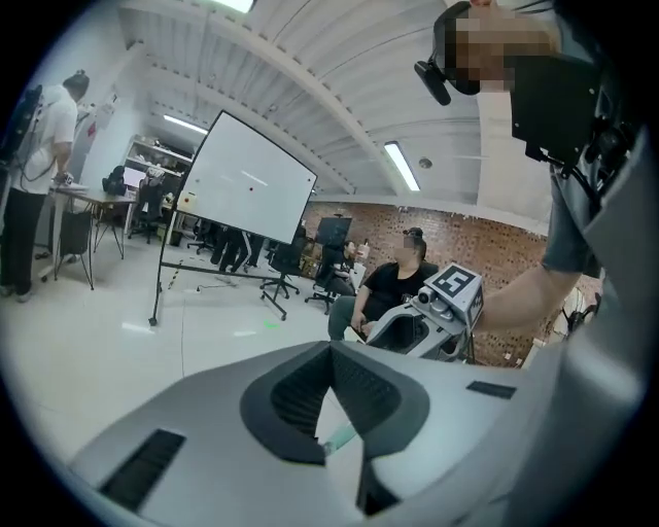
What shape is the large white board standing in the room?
Rectangular
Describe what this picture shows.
A fisheye view over a grey gripper shows a bright workspace with a whiteboard, office chairs, a brick wall and several people, one of them seated.
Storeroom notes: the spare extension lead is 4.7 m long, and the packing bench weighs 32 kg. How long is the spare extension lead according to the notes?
The spare extension lead is 4.7 m long.
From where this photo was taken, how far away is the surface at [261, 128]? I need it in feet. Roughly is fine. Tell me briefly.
About 8 ft from the camera.
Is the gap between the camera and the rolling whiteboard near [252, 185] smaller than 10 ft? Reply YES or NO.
YES
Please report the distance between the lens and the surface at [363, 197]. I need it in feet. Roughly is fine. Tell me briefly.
Approximately 14 ft.
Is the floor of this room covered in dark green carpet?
No, it isn't
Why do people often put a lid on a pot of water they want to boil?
The lid keeps the heat in, so the water boils sooner.
